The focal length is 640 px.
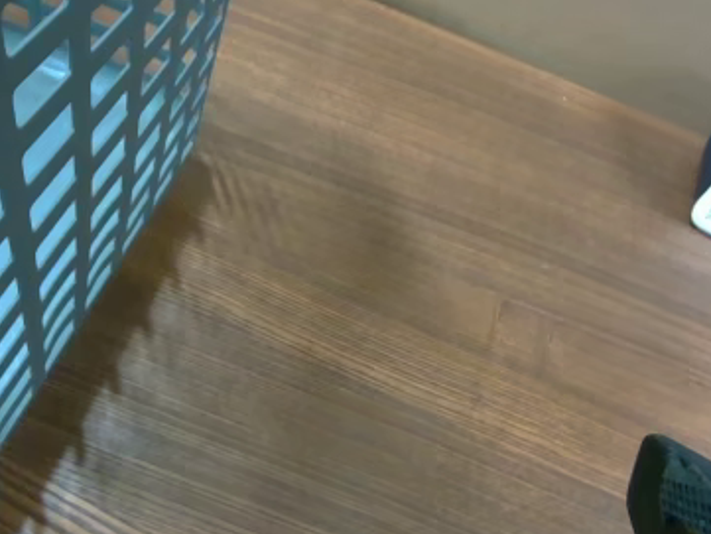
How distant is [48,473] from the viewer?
301 millimetres

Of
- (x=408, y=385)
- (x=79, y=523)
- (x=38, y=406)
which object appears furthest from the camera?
(x=408, y=385)

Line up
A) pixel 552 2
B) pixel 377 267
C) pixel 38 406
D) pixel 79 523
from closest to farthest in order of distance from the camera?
1. pixel 79 523
2. pixel 38 406
3. pixel 377 267
4. pixel 552 2

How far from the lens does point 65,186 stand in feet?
0.661

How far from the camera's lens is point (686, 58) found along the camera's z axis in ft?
1.910

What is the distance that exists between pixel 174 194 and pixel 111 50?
0.233 m

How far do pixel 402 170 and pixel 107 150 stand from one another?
0.291 metres

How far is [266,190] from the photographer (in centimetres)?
43.9

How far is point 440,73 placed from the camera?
0.567m

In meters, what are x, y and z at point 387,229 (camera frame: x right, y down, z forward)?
(0.021, -0.026, 0.446)

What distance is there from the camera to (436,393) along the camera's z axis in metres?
0.383

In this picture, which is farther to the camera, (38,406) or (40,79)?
(38,406)

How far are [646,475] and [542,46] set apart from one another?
0.588 m

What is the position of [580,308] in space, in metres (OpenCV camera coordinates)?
(0.153, 0.028, 0.450)

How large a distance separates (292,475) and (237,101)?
0.933 ft

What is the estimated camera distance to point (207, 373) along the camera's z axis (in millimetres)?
352

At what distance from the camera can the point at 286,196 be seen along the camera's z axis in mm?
439

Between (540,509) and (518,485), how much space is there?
0.052 ft

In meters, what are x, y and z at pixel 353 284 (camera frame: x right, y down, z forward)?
(-0.002, 0.011, 0.412)

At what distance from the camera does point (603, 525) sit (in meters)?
0.363

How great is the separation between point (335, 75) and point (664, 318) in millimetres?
312

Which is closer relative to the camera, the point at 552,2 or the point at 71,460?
the point at 71,460

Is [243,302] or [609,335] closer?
[243,302]
